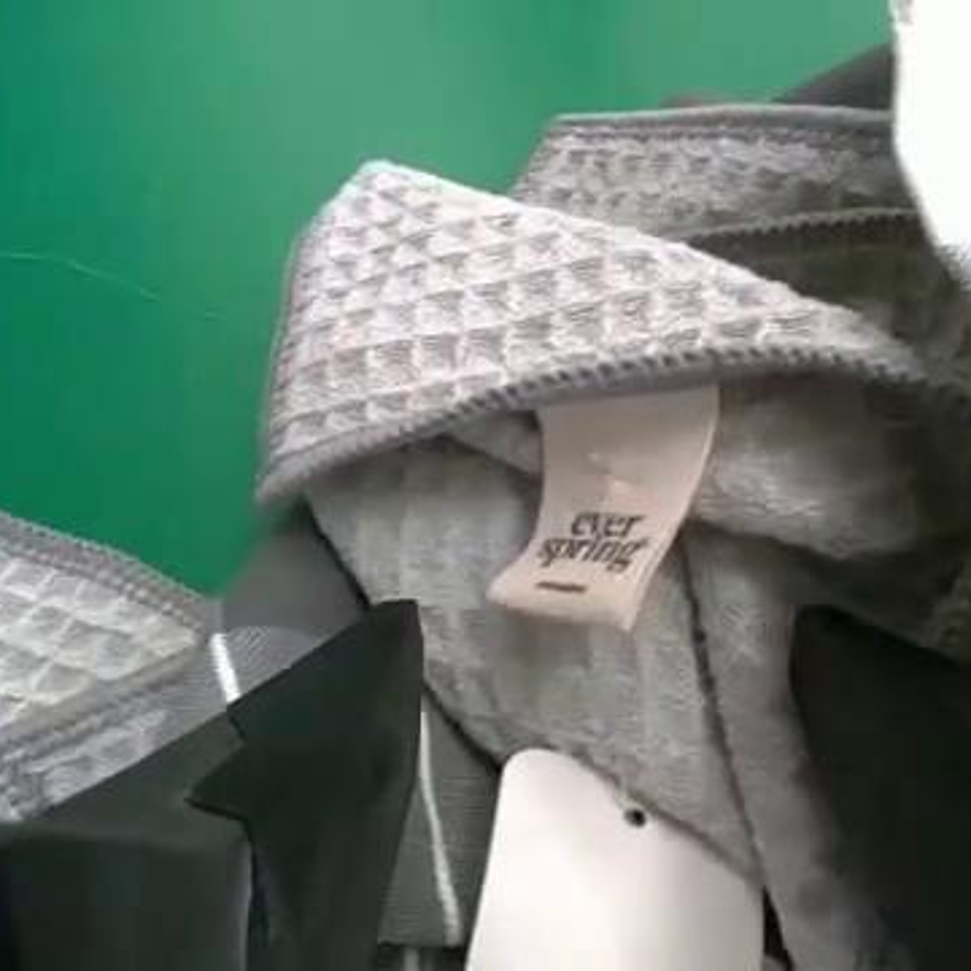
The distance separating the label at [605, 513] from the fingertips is 1.5 centimeters.
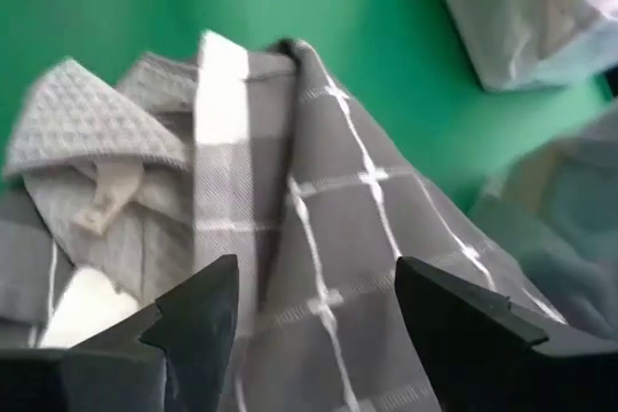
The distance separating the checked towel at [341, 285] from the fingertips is 1.2 centimeters.
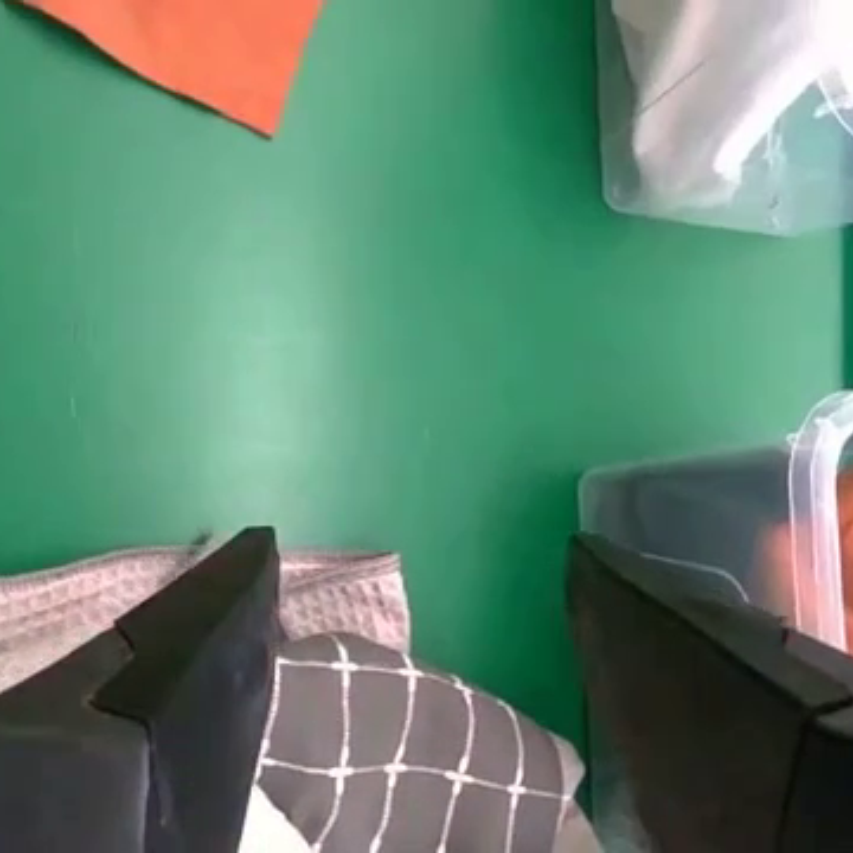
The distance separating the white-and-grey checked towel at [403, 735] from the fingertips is 19.5 centimeters.
